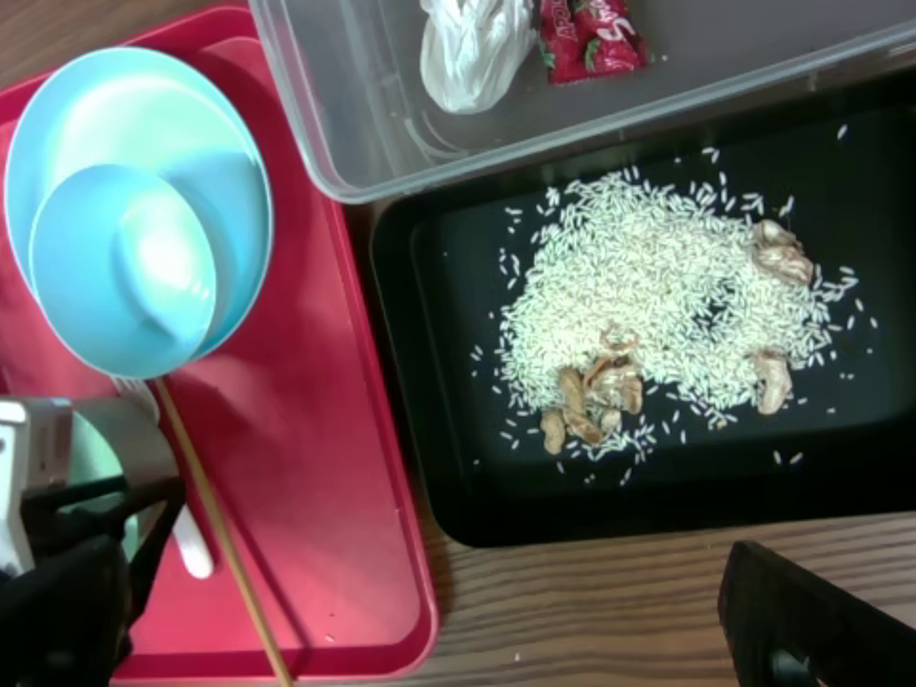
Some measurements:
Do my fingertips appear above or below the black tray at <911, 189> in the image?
below
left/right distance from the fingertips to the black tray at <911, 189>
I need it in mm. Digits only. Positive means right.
220
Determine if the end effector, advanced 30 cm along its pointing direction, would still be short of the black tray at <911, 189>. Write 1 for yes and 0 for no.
0
